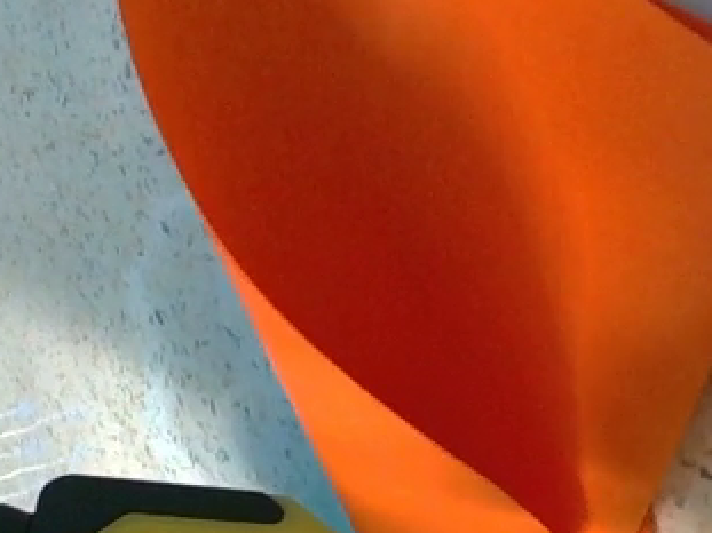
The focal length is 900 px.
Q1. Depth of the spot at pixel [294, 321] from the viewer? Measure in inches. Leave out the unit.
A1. 4.5

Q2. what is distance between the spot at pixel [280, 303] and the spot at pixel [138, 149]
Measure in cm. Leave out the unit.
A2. 10.7

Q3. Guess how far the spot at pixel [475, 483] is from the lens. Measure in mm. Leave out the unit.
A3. 110

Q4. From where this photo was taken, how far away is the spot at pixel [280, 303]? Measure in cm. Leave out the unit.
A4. 11.4

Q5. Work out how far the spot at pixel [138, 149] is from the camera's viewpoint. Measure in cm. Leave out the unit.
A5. 20.9

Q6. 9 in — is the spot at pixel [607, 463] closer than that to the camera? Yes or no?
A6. yes

